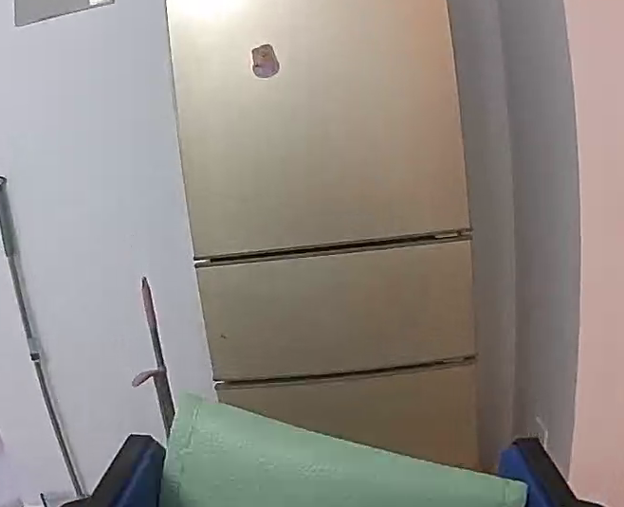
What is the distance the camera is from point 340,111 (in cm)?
104.1

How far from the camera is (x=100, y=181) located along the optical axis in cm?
159.7

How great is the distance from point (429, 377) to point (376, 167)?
419 millimetres

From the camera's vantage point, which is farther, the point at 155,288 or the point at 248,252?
the point at 155,288

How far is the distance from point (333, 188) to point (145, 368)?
947mm

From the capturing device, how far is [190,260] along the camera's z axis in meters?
1.628

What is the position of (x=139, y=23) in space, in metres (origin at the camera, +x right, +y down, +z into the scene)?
(-0.487, -0.657, 1.515)

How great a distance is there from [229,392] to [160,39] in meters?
0.995

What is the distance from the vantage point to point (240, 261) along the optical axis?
43.12 inches

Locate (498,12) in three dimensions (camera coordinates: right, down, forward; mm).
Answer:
(513, -680, 1476)

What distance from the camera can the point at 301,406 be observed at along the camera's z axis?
1.133m

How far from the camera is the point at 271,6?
1011 mm

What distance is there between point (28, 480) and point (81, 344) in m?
0.605

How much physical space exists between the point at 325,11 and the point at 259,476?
3.376 ft

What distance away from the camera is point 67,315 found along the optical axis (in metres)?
1.669

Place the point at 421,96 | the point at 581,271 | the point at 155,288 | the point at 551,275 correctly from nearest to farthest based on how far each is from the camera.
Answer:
the point at 421,96
the point at 581,271
the point at 551,275
the point at 155,288

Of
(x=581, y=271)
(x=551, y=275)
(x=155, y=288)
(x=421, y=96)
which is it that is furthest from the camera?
(x=155, y=288)

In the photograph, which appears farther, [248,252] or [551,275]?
[551,275]

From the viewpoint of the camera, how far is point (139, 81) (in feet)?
5.071

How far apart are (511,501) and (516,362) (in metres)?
1.667

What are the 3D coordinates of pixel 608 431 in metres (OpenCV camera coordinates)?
(0.707, 0.417, 1.216)

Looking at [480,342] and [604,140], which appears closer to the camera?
[604,140]

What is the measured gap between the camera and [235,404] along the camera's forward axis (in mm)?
1143
